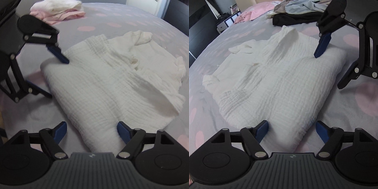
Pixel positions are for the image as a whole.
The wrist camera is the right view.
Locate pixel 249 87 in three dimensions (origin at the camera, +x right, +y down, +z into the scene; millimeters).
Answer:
(-69, -15, 211)

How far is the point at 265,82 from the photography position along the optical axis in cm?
19.7

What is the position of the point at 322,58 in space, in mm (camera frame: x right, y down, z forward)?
(67, -64, 177)

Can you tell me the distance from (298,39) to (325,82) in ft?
0.468

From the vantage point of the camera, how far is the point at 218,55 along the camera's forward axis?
560 millimetres

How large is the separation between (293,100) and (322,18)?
158mm

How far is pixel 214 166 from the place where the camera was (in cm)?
4.1

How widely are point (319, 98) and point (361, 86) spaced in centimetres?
9.4

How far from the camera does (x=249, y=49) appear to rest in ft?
1.198

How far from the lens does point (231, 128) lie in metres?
0.211

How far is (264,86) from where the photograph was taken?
0.634 ft

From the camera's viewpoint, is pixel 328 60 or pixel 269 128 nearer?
pixel 269 128

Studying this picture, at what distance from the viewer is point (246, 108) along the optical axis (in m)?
0.175

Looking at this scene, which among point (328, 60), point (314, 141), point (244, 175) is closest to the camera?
point (244, 175)

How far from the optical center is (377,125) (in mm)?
120

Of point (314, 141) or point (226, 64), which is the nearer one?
point (314, 141)

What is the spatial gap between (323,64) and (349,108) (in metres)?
0.083

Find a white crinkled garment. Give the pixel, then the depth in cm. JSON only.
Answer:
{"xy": [277, 81], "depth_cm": 18.4}
